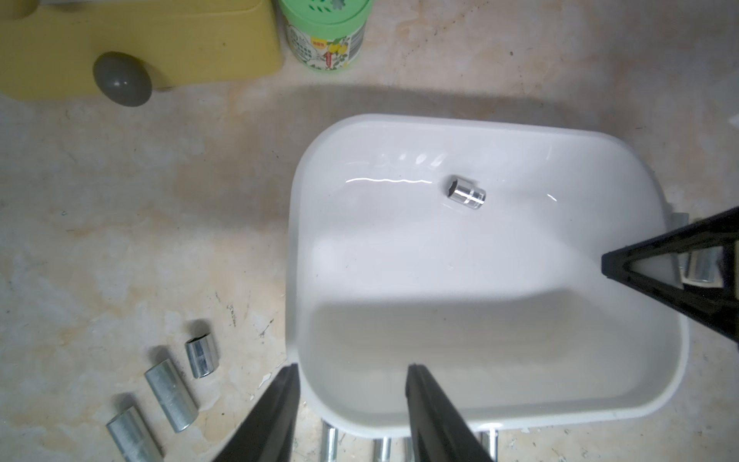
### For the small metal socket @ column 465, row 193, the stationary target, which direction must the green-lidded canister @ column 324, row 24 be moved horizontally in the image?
right

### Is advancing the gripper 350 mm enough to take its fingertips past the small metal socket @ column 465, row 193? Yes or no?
Yes.

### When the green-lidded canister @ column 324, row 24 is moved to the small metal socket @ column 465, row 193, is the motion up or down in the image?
down

